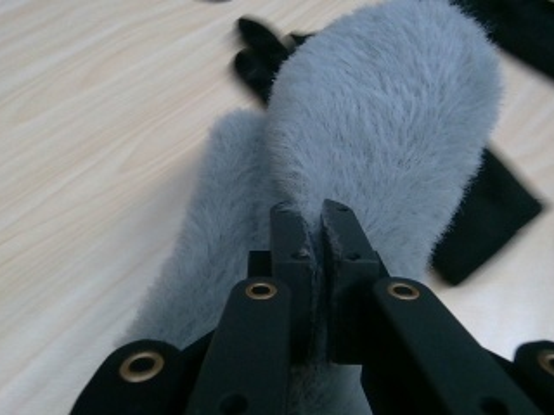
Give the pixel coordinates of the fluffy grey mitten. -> 374,147
